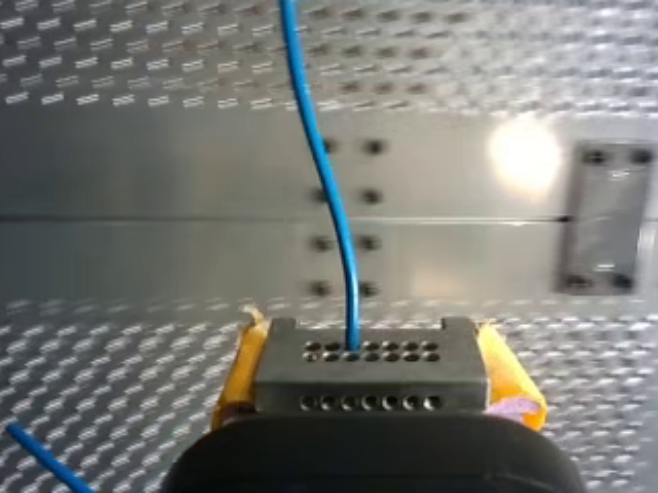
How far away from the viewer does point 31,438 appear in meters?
0.41

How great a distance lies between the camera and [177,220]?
1.269ft

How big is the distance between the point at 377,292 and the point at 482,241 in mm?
76

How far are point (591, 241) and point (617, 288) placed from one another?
3.8 centimetres

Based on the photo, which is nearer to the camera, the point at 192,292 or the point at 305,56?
the point at 305,56

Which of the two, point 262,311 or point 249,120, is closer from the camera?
point 249,120

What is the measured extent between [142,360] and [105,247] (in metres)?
0.08

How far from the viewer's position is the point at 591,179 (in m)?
0.39

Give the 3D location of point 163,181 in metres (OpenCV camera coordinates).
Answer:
(-0.100, -0.039, 0.382)

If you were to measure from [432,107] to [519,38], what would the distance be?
65mm

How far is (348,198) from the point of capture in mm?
387

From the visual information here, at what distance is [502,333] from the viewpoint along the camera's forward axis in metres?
0.41

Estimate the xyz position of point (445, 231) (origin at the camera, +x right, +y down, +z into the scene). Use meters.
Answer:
(0.075, -0.010, 0.393)

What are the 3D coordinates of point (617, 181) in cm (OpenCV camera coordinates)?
(18.3, -4.1, 38.6)

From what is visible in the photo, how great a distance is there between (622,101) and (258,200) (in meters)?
0.23

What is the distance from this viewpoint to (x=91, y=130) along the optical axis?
0.37 metres

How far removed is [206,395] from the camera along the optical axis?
0.41 metres

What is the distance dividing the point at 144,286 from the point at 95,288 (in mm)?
30

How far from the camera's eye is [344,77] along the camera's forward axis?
0.37 metres

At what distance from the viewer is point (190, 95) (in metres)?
0.37
